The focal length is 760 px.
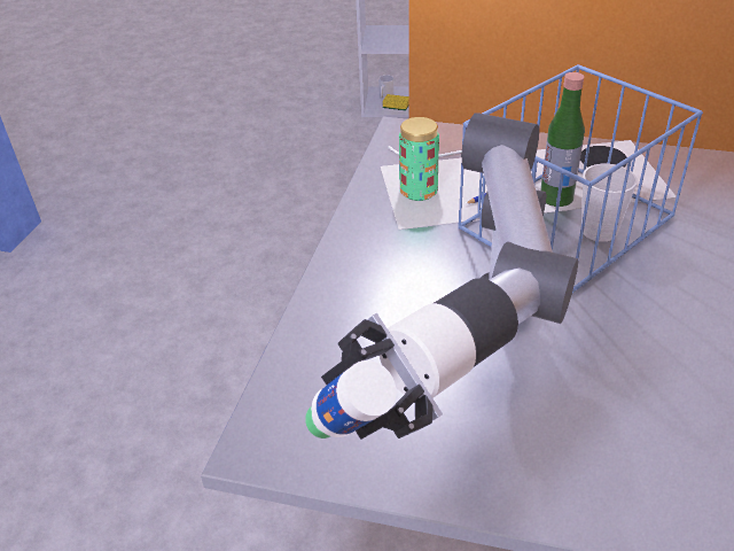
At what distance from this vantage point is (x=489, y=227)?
3.363 feet

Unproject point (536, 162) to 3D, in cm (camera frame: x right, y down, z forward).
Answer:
(24.1, -16.1, 107.0)

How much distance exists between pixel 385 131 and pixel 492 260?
56.3 cm

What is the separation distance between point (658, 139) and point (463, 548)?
109.4cm

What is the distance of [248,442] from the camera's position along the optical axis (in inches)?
37.62

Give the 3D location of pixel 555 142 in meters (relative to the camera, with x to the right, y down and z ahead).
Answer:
(0.313, -0.220, 1.243)

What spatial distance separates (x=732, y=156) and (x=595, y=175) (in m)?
0.384

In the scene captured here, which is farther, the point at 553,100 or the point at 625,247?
the point at 553,100

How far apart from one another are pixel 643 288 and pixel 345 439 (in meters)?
0.525

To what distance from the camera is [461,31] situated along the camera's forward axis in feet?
5.715

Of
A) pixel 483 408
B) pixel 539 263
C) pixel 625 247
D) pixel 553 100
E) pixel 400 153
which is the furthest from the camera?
pixel 553 100

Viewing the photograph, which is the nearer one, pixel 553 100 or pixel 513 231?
pixel 513 231

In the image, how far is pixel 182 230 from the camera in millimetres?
2774

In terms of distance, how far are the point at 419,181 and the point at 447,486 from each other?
0.587 m

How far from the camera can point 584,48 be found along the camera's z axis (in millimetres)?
1691

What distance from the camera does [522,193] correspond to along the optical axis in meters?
0.783

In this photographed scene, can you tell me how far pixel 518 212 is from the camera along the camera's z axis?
76.8cm

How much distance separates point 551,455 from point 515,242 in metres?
0.314

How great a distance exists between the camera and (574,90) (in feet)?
3.900

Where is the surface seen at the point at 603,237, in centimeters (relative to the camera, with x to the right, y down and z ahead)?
(38.9, -6.3, 122.7)

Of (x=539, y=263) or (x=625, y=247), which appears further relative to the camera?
(x=625, y=247)

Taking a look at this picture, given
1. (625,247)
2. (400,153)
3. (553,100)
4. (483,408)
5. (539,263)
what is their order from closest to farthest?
1. (539,263)
2. (483,408)
3. (625,247)
4. (400,153)
5. (553,100)

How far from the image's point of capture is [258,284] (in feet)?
8.287
